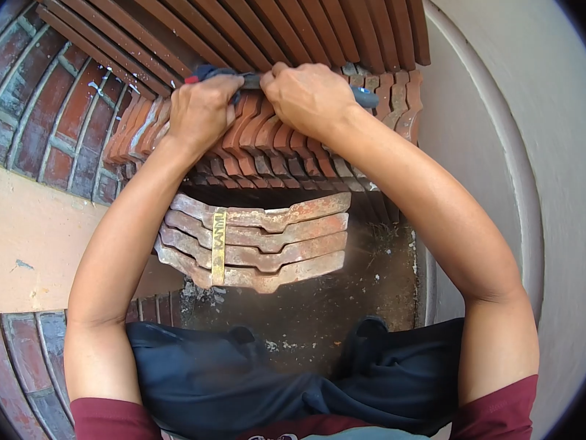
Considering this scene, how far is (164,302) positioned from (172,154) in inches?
16.20

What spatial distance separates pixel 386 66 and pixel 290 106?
0.585ft

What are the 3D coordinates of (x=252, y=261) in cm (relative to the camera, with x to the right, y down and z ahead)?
(-4.5, 4.7, 24.6)

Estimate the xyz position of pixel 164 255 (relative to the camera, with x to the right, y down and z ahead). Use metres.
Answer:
(-0.158, 0.046, 0.245)

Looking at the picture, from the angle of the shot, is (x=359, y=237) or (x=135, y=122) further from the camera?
(x=359, y=237)

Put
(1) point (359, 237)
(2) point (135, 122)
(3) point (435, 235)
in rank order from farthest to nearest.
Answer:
1. (1) point (359, 237)
2. (2) point (135, 122)
3. (3) point (435, 235)

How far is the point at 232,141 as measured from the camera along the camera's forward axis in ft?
0.94

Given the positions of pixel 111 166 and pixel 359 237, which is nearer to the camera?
pixel 111 166

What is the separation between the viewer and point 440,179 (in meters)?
0.16

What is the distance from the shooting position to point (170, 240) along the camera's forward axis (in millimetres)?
250

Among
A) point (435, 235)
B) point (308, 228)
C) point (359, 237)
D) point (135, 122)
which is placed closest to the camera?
point (435, 235)

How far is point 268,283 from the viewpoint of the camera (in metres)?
0.24

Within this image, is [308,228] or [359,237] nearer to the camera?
[308,228]

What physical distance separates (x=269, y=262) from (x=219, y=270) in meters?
0.06

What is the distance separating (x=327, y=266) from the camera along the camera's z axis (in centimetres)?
24.6

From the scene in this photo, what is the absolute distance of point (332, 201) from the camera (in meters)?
0.26

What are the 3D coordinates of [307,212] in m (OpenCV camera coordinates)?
(0.017, -0.008, 0.255)

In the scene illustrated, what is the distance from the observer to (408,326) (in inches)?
20.23

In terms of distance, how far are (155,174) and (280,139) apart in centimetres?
16.7

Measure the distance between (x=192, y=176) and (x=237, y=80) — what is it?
0.16m

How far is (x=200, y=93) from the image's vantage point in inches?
8.08

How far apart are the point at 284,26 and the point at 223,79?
10.1cm

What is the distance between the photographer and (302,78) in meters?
0.21
